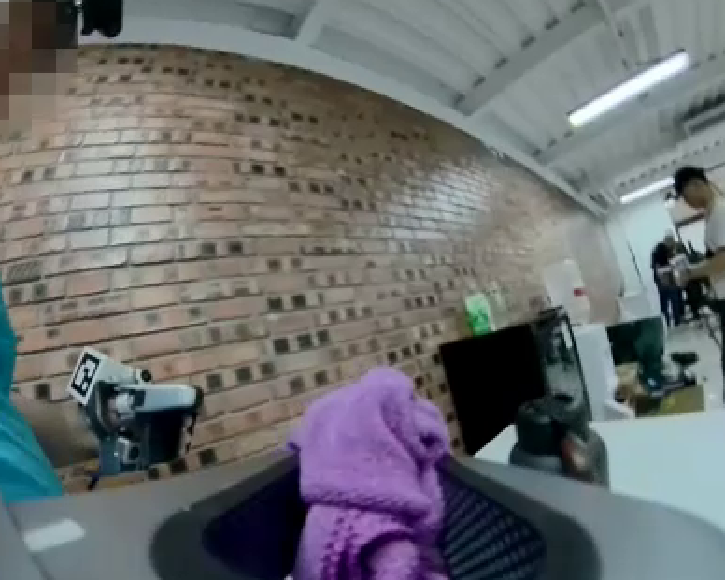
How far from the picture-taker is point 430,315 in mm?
1137

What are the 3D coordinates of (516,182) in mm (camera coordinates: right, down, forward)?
(1316, -953, 2207)

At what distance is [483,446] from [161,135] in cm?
158.6

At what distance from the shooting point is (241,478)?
7.1 centimetres

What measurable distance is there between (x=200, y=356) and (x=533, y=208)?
2.644 m

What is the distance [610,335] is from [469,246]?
2.028 metres

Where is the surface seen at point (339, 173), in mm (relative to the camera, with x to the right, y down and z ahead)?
(-95, -474, 1114)

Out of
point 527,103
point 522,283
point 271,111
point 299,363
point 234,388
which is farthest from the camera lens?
point 527,103

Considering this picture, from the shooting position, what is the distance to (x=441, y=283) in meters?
1.235

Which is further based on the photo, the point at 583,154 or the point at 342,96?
the point at 583,154

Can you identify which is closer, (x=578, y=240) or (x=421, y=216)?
(x=421, y=216)

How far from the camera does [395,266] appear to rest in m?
1.114

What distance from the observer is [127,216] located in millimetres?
660

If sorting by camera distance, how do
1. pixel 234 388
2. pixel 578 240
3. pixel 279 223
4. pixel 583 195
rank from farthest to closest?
pixel 583 195, pixel 578 240, pixel 279 223, pixel 234 388

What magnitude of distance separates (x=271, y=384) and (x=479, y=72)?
2596 mm

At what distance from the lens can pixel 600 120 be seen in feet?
7.910

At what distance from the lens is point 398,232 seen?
1185 mm

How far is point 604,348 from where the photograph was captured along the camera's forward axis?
138.1 cm

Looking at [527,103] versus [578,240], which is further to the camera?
[578,240]

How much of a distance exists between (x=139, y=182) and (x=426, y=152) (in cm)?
139.3

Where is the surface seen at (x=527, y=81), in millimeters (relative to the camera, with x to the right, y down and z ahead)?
(1405, -1856, 1974)

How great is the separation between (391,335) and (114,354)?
83.9 cm

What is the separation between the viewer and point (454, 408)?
1.045 metres
